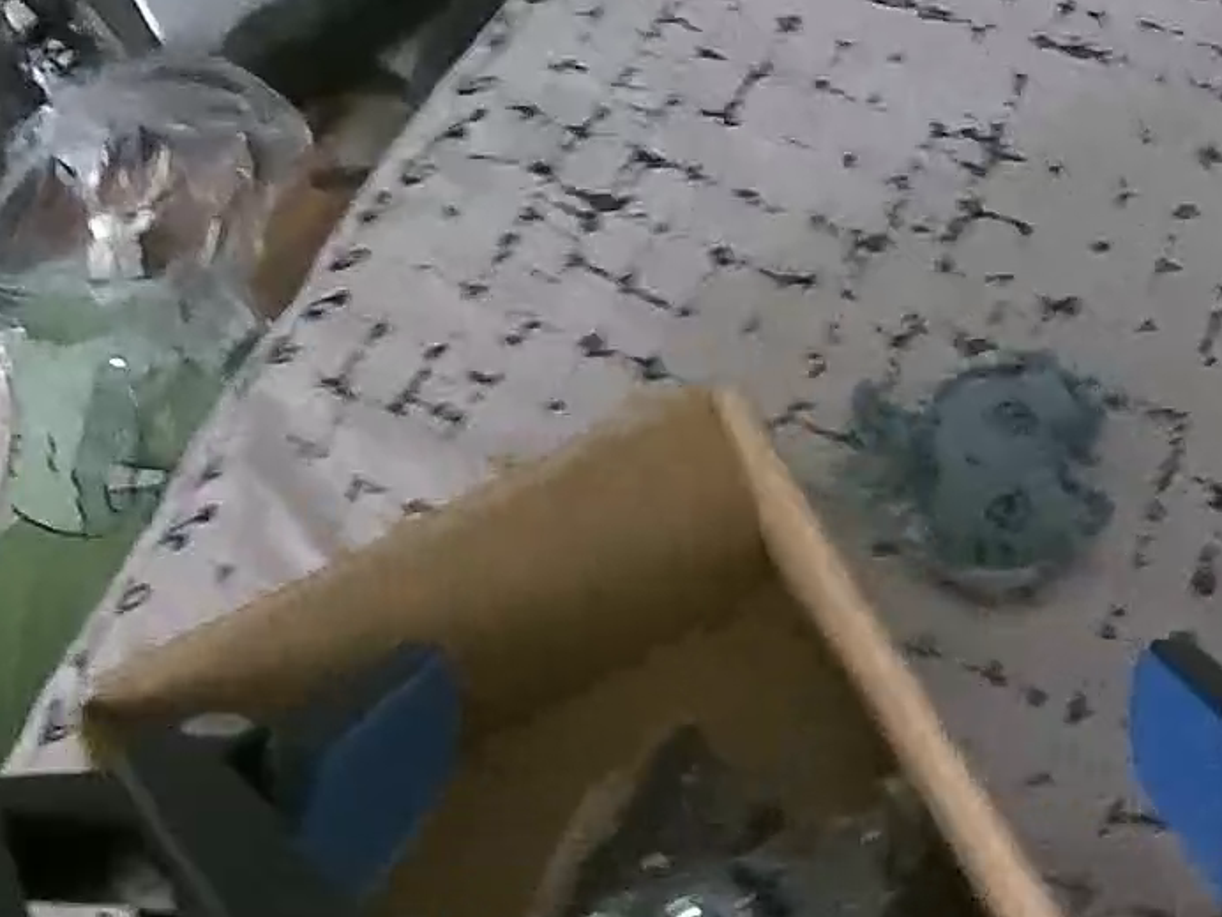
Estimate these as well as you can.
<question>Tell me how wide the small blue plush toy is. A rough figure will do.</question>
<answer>6 centimeters</answer>
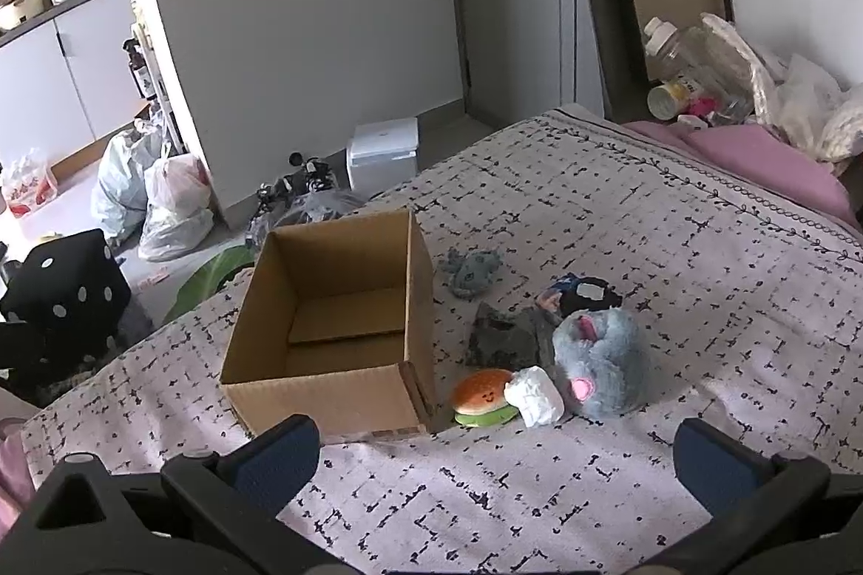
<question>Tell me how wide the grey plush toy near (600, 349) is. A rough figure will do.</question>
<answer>7 centimeters</answer>
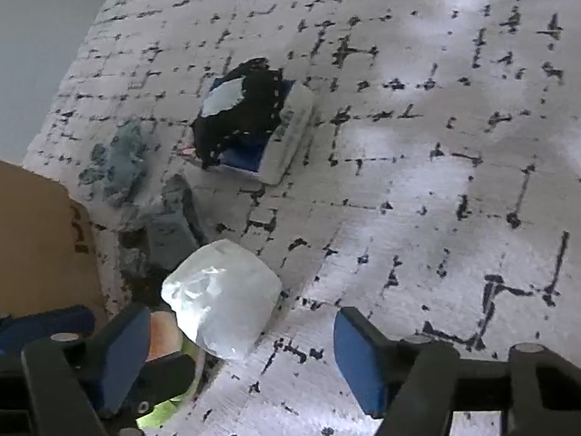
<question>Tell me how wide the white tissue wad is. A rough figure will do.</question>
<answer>4 centimeters</answer>
